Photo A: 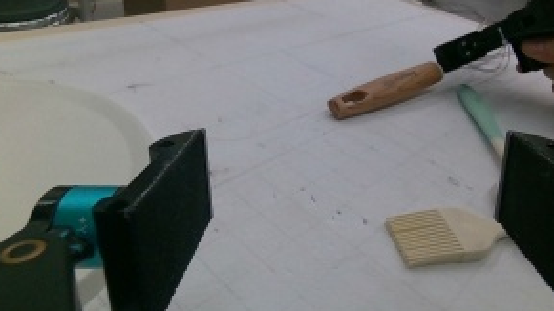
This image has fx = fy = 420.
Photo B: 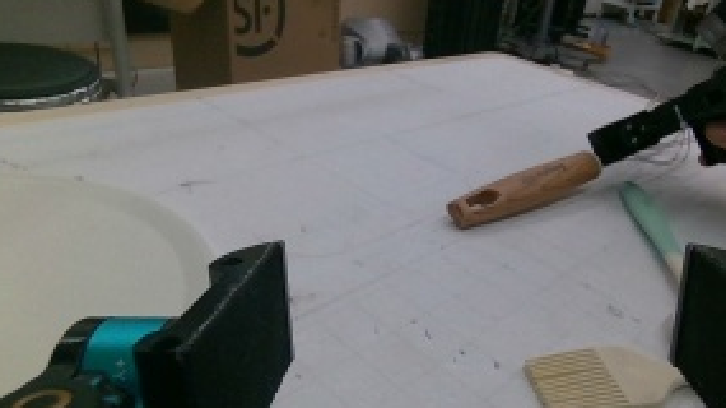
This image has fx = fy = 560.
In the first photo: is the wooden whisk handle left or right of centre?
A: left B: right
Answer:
B
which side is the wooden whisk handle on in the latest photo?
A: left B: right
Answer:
B
